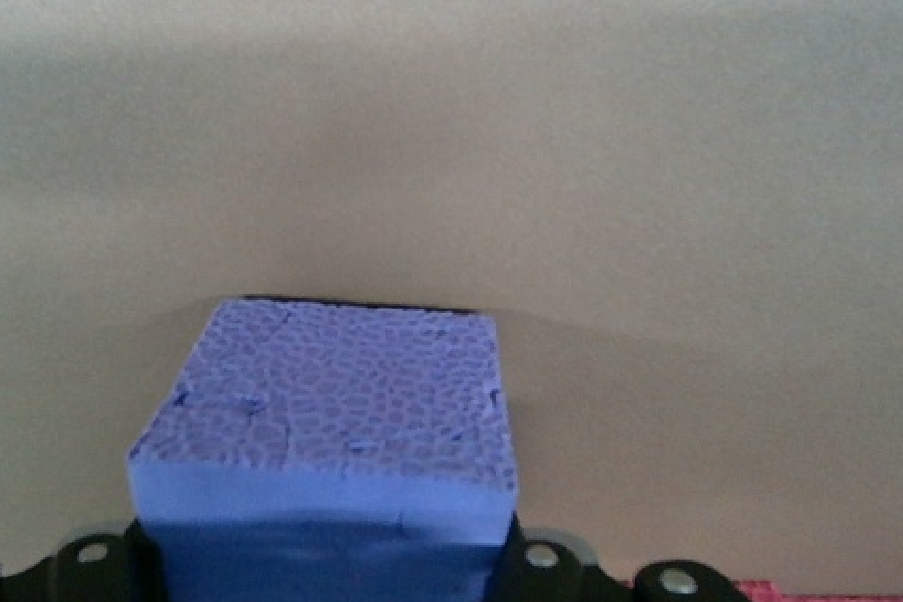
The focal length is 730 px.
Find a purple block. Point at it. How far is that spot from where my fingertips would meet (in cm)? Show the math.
Where the fingertips would meet: at (339, 511), depth ≈ 16.4 cm
Purple block: at (323, 472), depth ≈ 11.2 cm
Forward = object depth - fingertip depth = 11.2 - 16.4 = -5.2 cm
Right of the fingertips ≈ 0.1 cm
Down from the fingertips ≈ -2.6 cm
Straight-line distance = √(forward² + right² + down²) = √((-5.2)² + 0.1² + (-2.6)²) = 5.8 cm
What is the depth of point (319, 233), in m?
0.16
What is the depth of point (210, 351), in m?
0.14
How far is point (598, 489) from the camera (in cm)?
18.0
